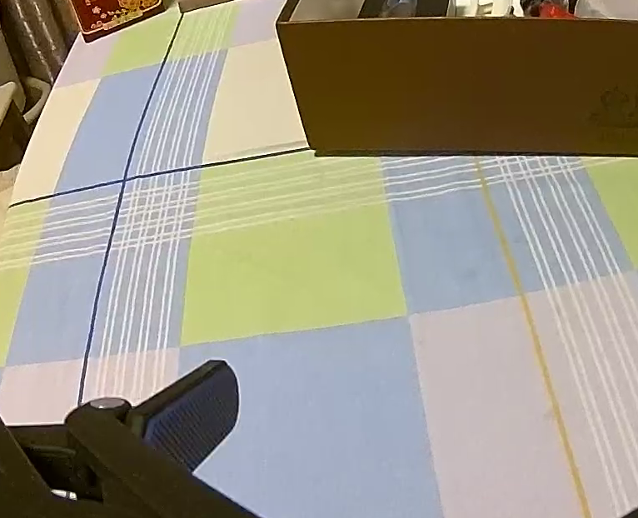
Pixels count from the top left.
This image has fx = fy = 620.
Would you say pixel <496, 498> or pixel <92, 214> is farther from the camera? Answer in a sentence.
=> The farther one is pixel <92, 214>.
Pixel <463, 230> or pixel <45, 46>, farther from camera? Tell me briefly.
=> pixel <45, 46>
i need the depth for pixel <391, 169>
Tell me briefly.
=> Somewhere near 46.1 centimetres.
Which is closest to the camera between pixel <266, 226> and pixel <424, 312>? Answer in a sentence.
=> It looks like pixel <424, 312> is nearer.
